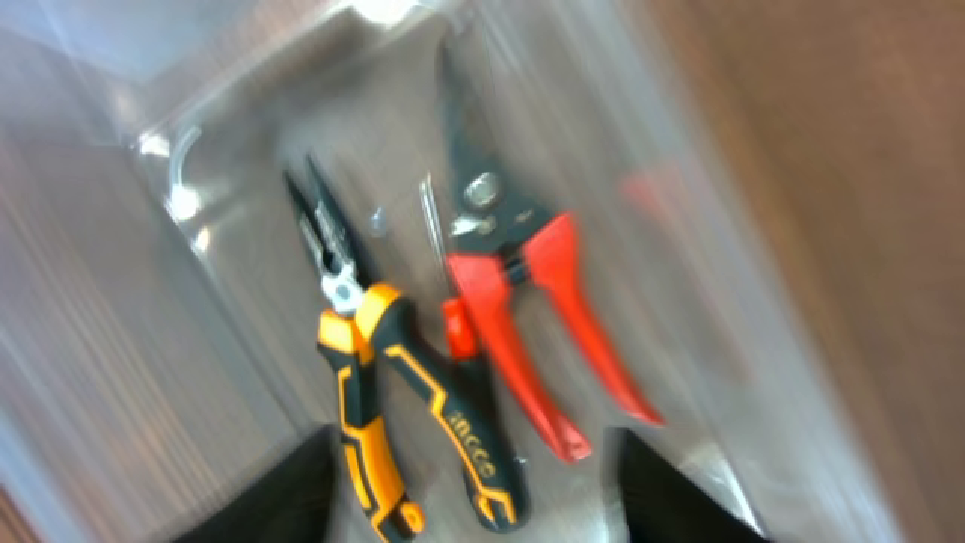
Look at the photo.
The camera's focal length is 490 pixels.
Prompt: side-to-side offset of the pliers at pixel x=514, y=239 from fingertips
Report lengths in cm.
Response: About 1.4 centimetres to the right.

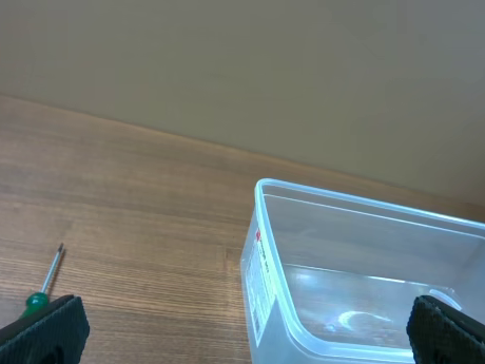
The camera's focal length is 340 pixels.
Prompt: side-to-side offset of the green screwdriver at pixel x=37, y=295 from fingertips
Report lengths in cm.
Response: About 16.2 centimetres to the left.

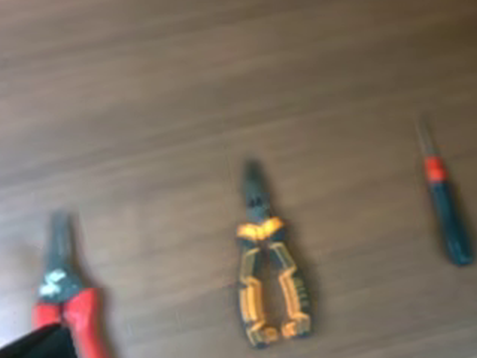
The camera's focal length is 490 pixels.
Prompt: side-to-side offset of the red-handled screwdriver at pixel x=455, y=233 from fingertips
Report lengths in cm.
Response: About 12.1 centimetres to the right.

